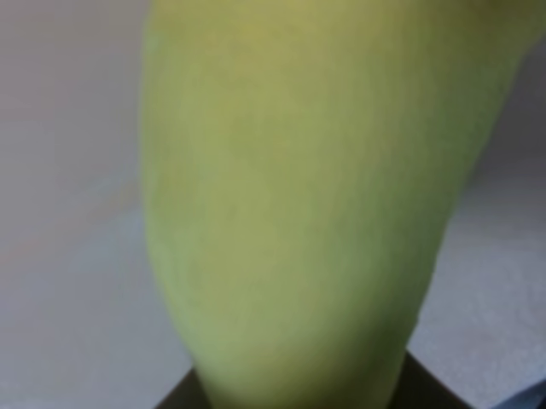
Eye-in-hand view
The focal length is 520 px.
What's the camera's distance to the spot at pixel <107, 283>? Answer: 0.285 m
What's the camera's distance to the spot at pixel <9, 350>? Answer: 0.300 m
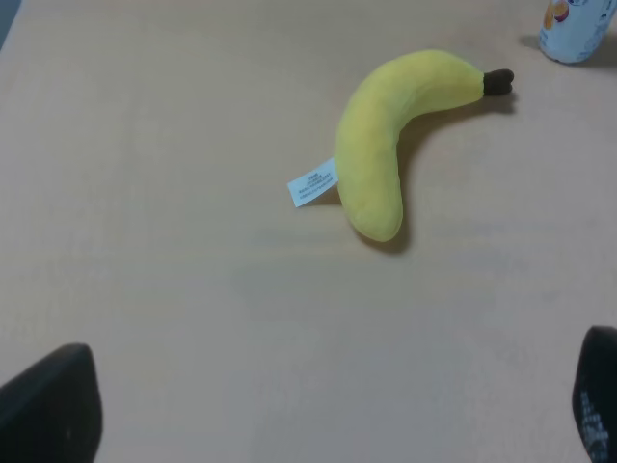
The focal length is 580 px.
What's the camera's distance to the banana at <386, 134>? Answer: 0.402 m
What's the camera's distance to the spot at pixel <415, 286>? Answer: 0.394 m
